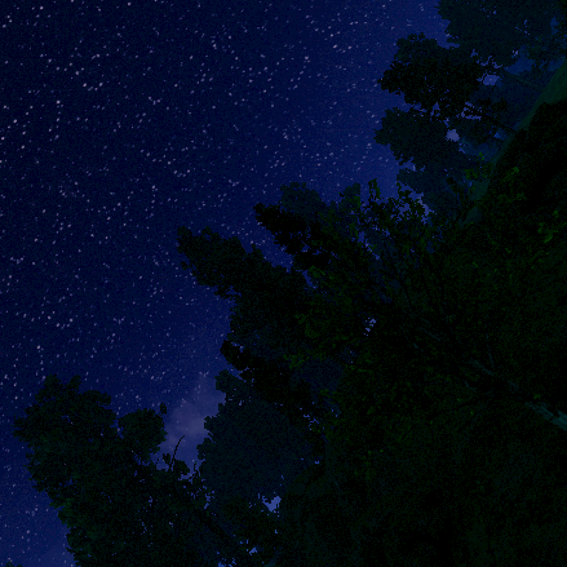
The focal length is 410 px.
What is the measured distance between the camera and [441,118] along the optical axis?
54.2 m

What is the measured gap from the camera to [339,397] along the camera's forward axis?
947 cm

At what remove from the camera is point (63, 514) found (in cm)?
6937

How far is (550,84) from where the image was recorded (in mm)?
69728

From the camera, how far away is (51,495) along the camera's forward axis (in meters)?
72.7

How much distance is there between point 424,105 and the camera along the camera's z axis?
55.4 m

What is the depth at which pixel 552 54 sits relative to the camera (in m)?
82.6

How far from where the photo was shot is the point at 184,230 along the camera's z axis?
233 ft
